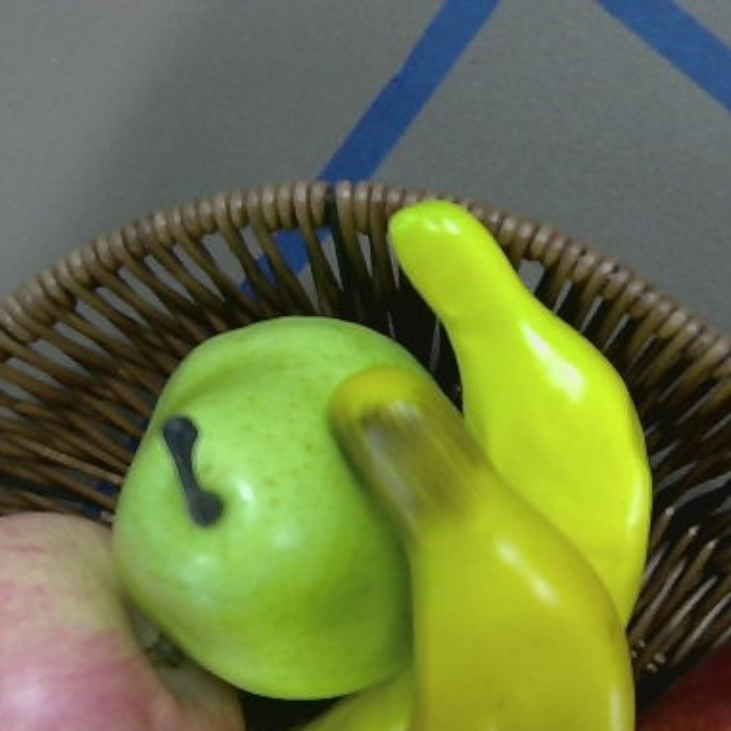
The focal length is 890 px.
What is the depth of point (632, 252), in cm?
20.5
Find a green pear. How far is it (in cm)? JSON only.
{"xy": [258, 551], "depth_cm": 13.3}
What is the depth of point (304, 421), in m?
0.14
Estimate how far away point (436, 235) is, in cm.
15.6
